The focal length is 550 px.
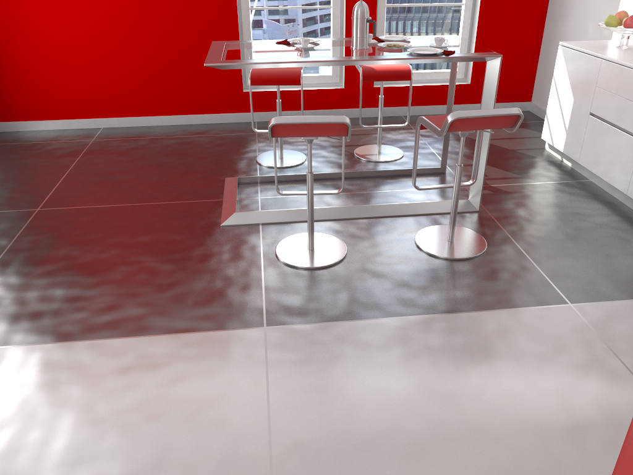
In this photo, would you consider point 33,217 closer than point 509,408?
No

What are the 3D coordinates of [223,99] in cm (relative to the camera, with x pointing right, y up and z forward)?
(-92, 135, 540)

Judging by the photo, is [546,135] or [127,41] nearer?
[546,135]

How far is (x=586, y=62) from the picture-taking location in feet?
13.0

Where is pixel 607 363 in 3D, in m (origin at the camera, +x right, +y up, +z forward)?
(1.23, -0.53, 2.32)

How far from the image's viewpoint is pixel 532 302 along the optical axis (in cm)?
272

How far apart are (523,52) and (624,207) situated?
247cm

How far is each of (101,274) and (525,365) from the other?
2184 millimetres

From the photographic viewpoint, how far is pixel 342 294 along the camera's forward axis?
110 inches

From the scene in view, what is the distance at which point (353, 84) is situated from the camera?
17.9ft

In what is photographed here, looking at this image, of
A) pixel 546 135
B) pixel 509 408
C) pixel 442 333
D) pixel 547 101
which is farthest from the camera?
pixel 547 101

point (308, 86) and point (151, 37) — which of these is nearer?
point (151, 37)

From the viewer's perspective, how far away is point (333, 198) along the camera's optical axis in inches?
151

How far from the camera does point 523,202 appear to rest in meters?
3.75

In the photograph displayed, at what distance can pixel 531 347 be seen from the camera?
2.42m

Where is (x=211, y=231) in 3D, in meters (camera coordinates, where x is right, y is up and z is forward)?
(-0.66, 0.04, 3.43)

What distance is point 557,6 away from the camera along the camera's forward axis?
203 inches

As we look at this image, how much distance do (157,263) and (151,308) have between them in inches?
17.1

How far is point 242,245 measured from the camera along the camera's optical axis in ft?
10.7

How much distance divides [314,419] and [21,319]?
1.54 m

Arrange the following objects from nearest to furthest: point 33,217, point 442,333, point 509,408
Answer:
1. point 509,408
2. point 442,333
3. point 33,217

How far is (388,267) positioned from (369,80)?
5.83 ft

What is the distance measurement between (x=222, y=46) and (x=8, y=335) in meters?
2.12
